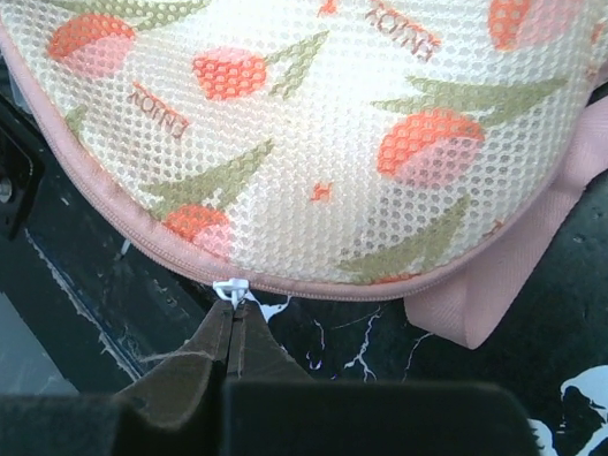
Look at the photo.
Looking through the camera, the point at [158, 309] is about 284 mm away.
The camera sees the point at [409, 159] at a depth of 138 mm.
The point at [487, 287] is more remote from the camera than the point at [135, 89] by 36 mm.
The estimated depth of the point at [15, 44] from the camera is 148 mm.
